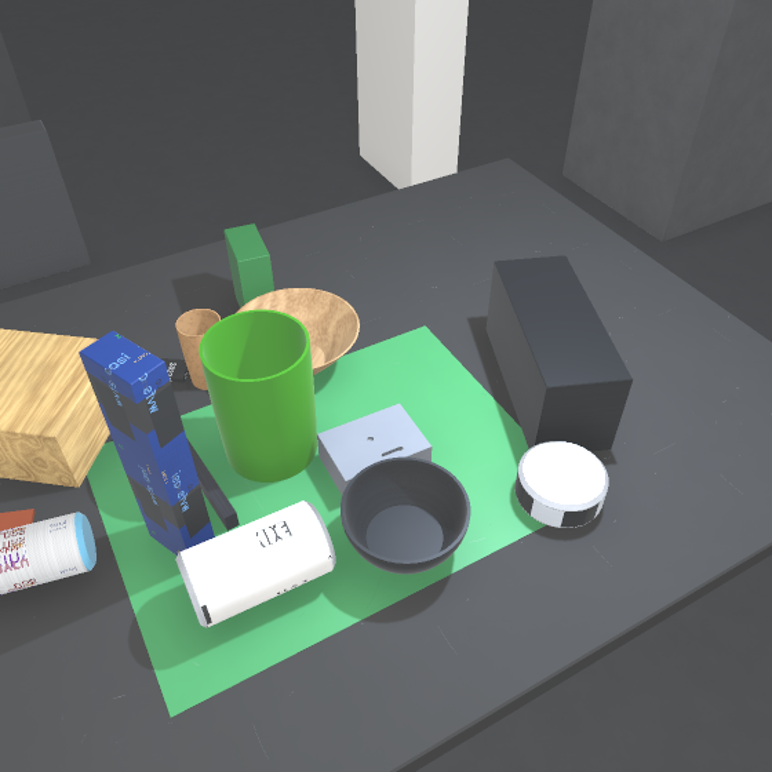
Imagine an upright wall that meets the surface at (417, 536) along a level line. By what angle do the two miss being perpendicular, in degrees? 0 degrees
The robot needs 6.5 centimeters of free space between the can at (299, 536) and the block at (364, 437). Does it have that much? no
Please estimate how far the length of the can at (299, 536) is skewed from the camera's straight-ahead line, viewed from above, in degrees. 62 degrees
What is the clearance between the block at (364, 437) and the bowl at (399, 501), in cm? 0.7 centimeters
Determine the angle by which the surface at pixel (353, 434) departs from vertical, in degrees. 90 degrees
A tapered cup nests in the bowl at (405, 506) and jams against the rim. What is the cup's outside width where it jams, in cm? 10.9 centimeters
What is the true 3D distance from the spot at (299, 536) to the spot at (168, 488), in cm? 11.4 centimeters
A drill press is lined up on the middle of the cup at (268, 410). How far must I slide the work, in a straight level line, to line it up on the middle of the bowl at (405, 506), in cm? 17.8 centimeters
